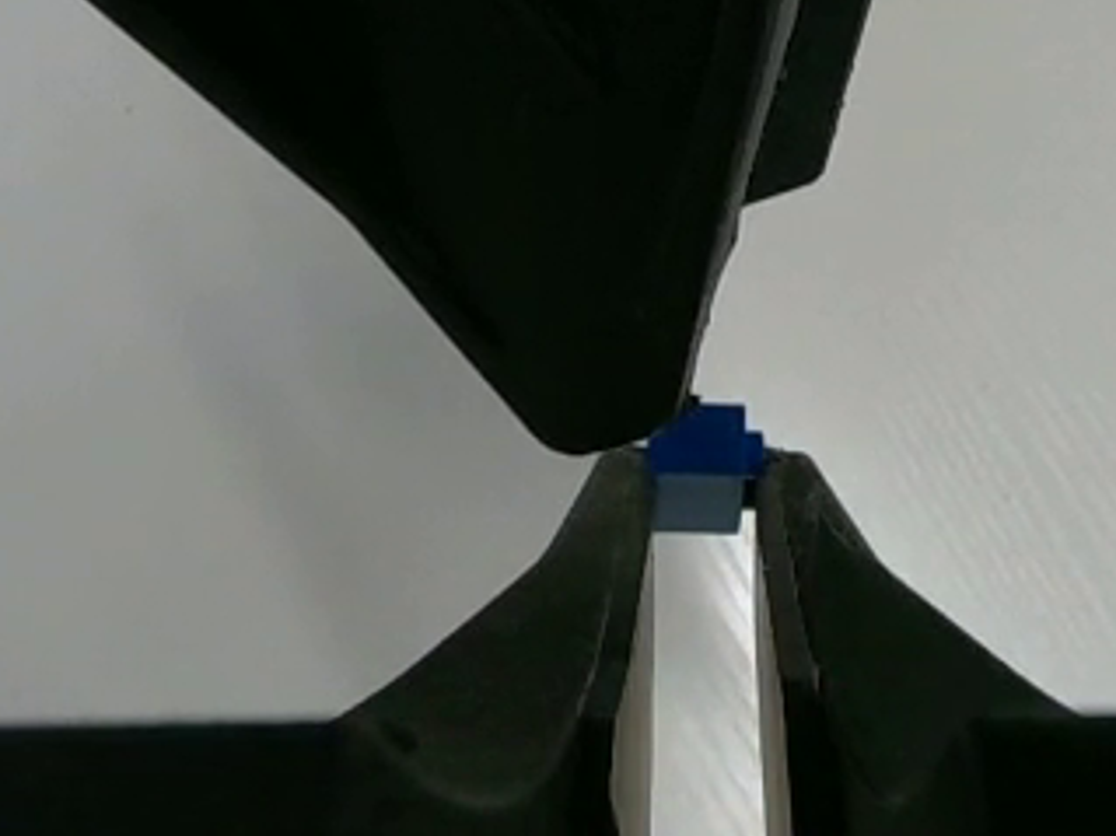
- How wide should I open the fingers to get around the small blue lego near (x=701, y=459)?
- 1.1 centimetres.
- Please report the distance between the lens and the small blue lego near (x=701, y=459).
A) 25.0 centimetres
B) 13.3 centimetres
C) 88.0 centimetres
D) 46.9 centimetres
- B) 13.3 centimetres
